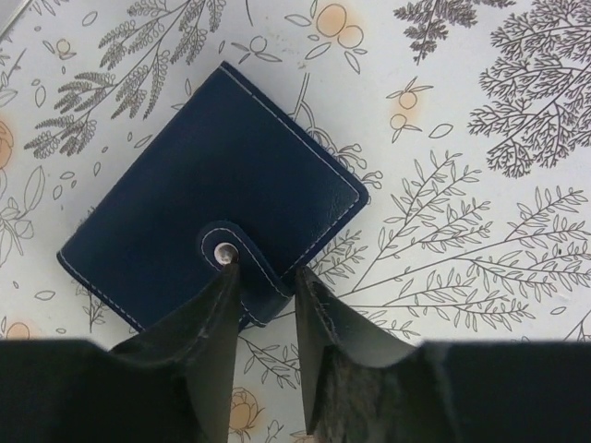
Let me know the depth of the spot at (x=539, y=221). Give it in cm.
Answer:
16.0 cm
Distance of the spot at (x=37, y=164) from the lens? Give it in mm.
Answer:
168 mm
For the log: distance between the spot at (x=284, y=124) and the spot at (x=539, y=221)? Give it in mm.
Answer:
106 mm
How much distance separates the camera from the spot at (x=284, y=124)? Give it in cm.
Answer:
14.5 cm
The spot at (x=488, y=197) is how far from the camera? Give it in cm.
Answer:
16.1 cm
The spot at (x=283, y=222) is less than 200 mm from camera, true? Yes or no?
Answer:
Yes
